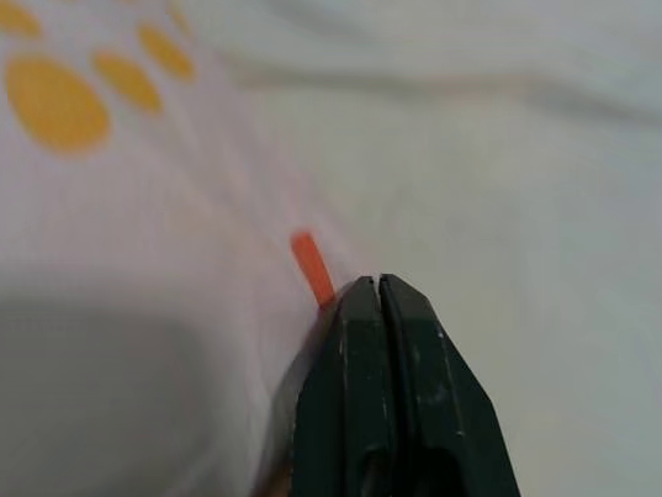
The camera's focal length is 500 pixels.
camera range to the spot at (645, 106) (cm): 26.9
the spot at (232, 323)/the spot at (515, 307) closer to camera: spot at (232, 323)
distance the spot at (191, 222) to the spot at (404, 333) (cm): 4.0
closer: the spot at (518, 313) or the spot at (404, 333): spot at (404, 333)
